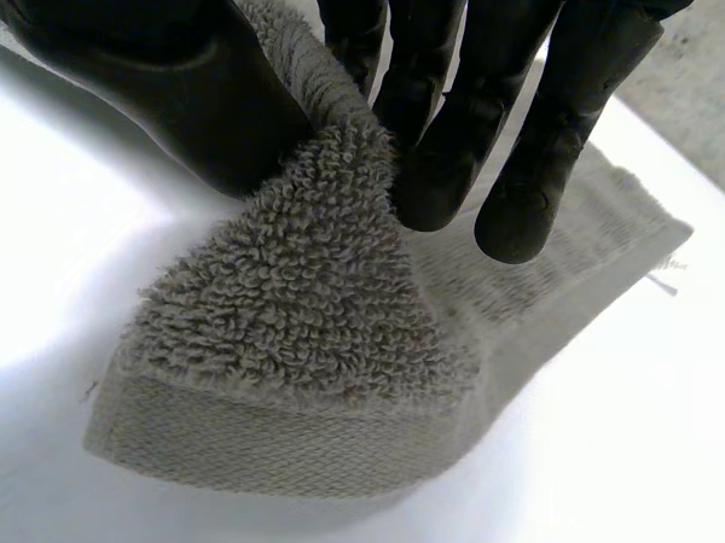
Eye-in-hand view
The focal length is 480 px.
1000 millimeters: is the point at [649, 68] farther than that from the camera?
no

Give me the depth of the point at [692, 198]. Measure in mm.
449 millimeters

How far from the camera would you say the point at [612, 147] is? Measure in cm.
43.5 centimeters

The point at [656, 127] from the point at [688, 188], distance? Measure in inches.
4.0 inches

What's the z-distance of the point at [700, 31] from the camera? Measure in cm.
47.0 centimeters

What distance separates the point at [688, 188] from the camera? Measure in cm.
45.9 centimeters

